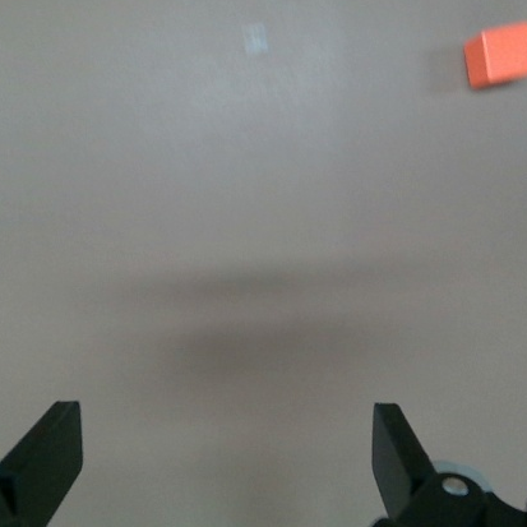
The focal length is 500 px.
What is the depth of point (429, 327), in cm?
58.1
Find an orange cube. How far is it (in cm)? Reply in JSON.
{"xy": [499, 54], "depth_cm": 49.8}
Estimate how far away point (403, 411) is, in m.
0.594
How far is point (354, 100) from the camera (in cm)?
54.8
